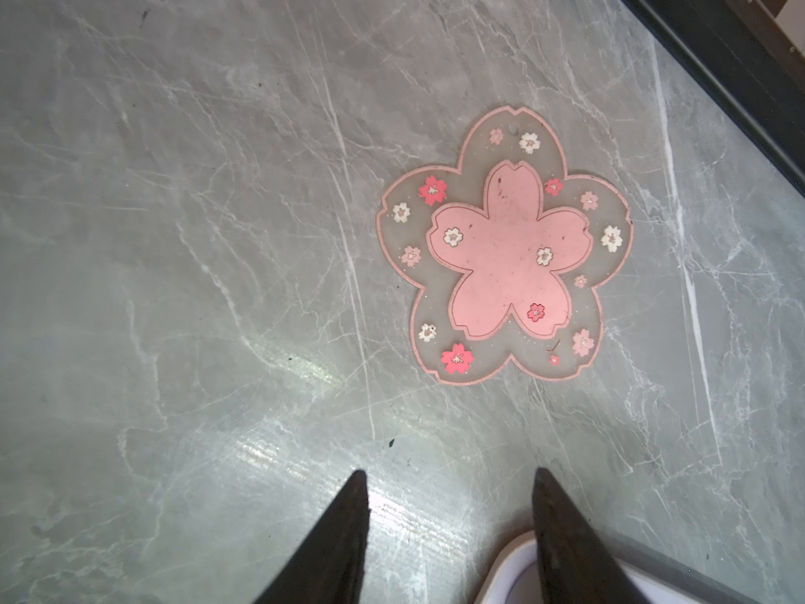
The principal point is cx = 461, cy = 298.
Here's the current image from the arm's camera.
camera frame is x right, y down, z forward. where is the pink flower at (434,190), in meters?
-0.010, -0.056, 0.191
